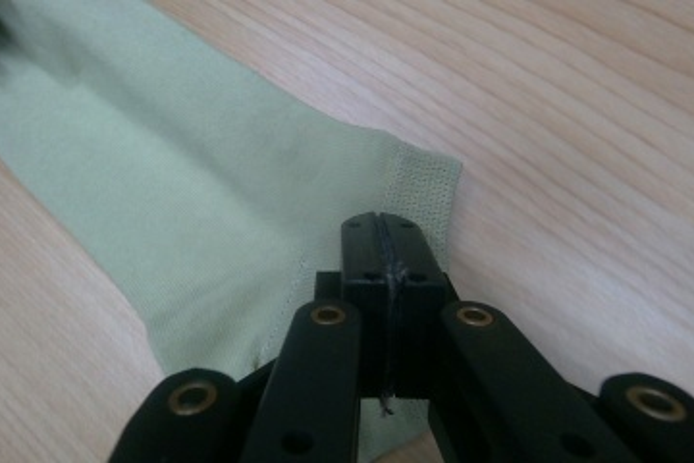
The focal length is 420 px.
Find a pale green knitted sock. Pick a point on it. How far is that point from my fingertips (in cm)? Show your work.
Where the fingertips would meet: pixel (367, 255), depth ≈ 11.2 cm
Pale green knitted sock: pixel (203, 180), depth ≈ 12.6 cm
Forward = object depth - fingertip depth = 12.6 - 11.2 = 1.4 cm
Right of the fingertips ≈ -4.8 cm
Down from the fingertips ≈ -2.2 cm
Total distance = √(forward² + right² + down²) = √(1.4² + (-4.8)² + (-2.2)²) = 5.5 cm
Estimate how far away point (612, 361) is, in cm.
10.3
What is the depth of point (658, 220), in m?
0.11
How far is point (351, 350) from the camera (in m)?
0.06
